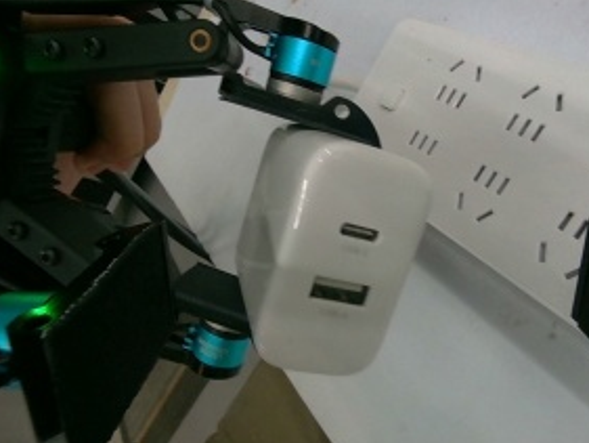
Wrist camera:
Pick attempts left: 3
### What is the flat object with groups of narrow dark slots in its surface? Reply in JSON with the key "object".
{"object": "power strip"}

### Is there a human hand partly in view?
Yes, part of a hand can be seen.

### What's the distance to the point at column 439, row 368 from the camera position?
Roughly 215 mm.

### For the point at column 229, row 320 and the point at column 487, row 116, which is farther from the camera?
The point at column 487, row 116 is the more distant one.

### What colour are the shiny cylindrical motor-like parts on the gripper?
Bright blue

### Find the distance between the white power strip located at column 550, row 158 and the point at column 351, row 341.
They're about 134 mm apart.

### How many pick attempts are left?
There are 3 pick attempts left.

### How far would I have to move to get from the point at column 439, row 368 to the point at column 229, row 320 in a straight line?
About 153 mm, straight-line.

